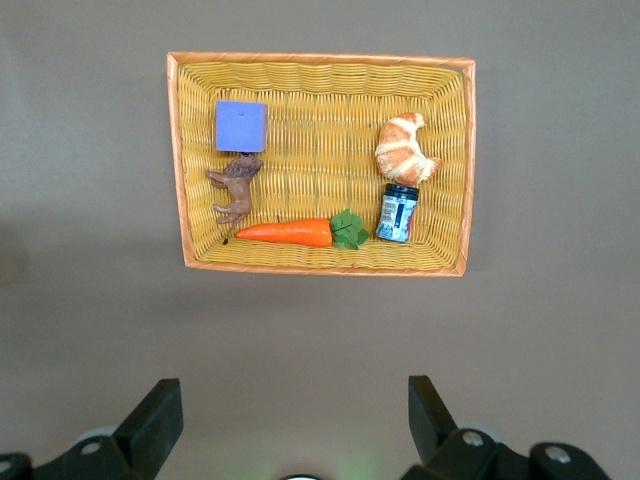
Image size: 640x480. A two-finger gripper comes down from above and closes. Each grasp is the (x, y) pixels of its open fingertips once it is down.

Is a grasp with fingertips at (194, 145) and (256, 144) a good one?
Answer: No

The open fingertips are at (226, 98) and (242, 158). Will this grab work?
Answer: Yes

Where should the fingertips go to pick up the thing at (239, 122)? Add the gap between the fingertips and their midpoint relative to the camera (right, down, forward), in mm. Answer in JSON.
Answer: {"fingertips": [[213, 128], [275, 128]], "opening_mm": 85, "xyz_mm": [-106, -154, 528]}

